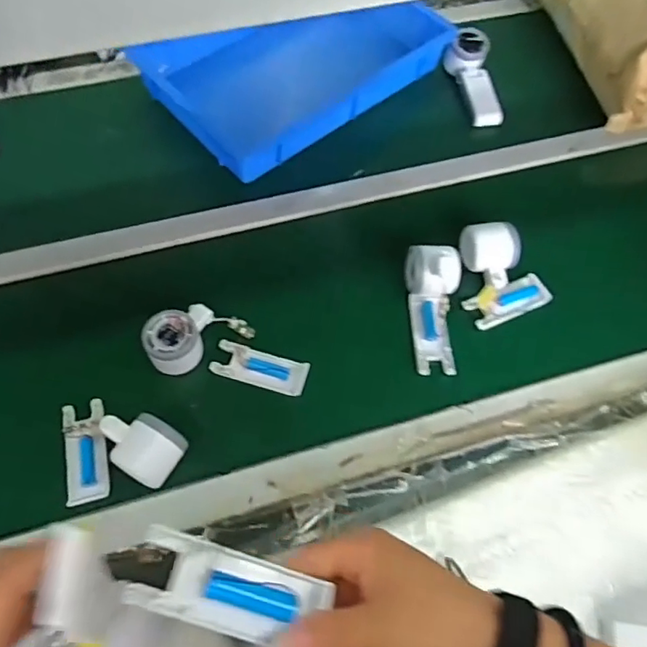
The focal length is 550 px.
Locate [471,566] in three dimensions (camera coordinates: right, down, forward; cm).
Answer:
(14.0, 22.8, 54.1)

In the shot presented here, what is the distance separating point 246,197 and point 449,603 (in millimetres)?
579

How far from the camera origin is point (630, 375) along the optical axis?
0.633 metres

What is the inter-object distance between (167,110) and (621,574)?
78.2cm

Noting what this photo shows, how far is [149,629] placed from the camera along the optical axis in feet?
1.317

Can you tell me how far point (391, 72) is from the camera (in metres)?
0.822

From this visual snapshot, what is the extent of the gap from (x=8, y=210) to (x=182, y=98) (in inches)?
11.49

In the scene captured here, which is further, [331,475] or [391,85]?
[391,85]

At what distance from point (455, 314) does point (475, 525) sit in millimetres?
235

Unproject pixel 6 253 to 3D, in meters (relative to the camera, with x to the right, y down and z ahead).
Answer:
(-0.399, -0.088, 0.681)

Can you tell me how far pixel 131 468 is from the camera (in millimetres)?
540

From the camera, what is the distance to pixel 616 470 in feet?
1.919

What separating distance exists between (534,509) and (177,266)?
0.558 m

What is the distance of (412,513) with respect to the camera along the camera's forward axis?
563mm

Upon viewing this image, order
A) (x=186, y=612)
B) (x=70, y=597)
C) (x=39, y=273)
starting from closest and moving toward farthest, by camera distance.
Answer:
(x=70, y=597)
(x=186, y=612)
(x=39, y=273)

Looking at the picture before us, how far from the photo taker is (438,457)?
590 millimetres

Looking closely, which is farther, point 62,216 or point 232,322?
point 62,216

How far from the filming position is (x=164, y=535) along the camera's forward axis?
0.993 feet

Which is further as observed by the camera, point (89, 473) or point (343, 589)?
point (89, 473)

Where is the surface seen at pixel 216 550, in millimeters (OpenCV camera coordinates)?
(-58, 123, 307)

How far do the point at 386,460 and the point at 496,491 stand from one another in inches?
4.54

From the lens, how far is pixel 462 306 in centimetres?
67.0

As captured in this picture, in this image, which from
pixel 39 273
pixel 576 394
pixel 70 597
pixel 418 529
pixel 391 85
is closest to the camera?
pixel 70 597
